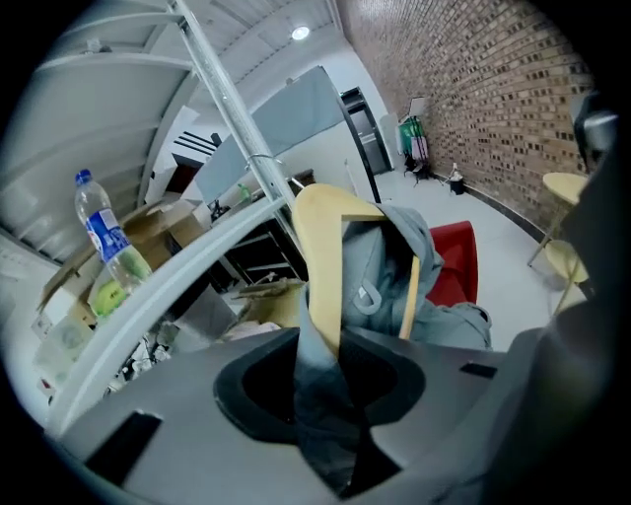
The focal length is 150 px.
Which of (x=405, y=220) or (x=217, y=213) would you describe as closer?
(x=405, y=220)

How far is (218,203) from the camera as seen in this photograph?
1.387 meters

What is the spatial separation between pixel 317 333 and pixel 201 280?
673mm

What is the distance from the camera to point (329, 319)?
0.094 metres

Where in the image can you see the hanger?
(324, 243)

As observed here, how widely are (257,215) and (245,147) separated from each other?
0.175m

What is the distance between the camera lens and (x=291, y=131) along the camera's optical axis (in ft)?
3.653

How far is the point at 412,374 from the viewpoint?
38 millimetres

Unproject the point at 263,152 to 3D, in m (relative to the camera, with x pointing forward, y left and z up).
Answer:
(0.283, 0.113, 0.210)

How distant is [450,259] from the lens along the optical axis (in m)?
0.327

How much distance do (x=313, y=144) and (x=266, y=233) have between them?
854 millimetres

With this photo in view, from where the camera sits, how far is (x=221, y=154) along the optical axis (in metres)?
1.395

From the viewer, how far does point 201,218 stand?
6.793 ft

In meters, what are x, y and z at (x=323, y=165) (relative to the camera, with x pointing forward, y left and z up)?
(1.205, -0.074, 0.731)

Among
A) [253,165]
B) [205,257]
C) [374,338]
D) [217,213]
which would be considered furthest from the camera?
[217,213]

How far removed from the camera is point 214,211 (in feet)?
4.434

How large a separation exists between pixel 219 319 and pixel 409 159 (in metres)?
4.787

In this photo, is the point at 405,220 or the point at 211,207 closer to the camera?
the point at 405,220
